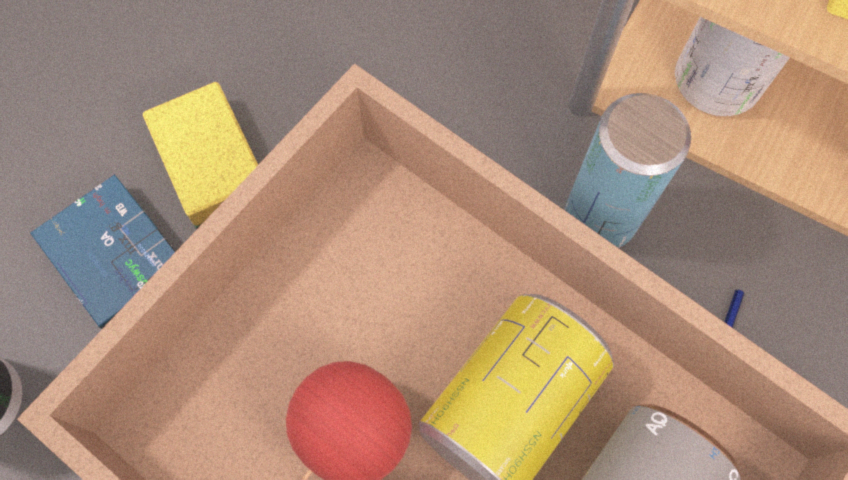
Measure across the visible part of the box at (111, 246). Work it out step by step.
Physical size ≈ 6.8 cm
Edges: (65, 281), (150, 219)
Apparent size = √((150 - 65)² + (281 - 219)²) = 105 px
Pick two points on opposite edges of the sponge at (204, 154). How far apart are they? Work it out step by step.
Physical size ≈ 5.8 cm
Edges: (167, 171), (244, 137)
Apparent size = √((244 - 167)² + (171 - 137)²) = 84 px
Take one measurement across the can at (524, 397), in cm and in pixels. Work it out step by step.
Physical size ≈ 7.1 cm
Edges: (471, 356), (566, 430)
Apparent size = √((566 - 471)² + (430 - 356)²) = 120 px
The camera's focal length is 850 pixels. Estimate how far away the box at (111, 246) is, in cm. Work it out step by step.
Depth = focal length × physical size / apparent size = 850 × 6.8 / 105 = 55.0 cm
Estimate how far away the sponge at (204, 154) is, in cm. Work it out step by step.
Depth = focal length × physical size / apparent size = 850 × 5.8 / 84 = 58.7 cm
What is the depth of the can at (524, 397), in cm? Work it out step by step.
Depth = focal length × physical size / apparent size = 850 × 7.1 / 120 = 50.3 cm
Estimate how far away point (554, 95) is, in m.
0.65
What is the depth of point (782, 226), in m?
0.61
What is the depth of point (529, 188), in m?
0.54
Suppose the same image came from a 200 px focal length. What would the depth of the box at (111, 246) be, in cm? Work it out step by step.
Depth = focal length × physical size / apparent size = 200 × 6.8 / 105 = 13.0 cm
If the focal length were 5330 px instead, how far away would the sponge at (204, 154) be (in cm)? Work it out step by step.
Depth = focal length × physical size / apparent size = 5330 × 5.8 / 84 = 368.0 cm
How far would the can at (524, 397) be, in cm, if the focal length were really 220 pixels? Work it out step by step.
Depth = focal length × physical size / apparent size = 220 × 7.1 / 120 = 13.0 cm
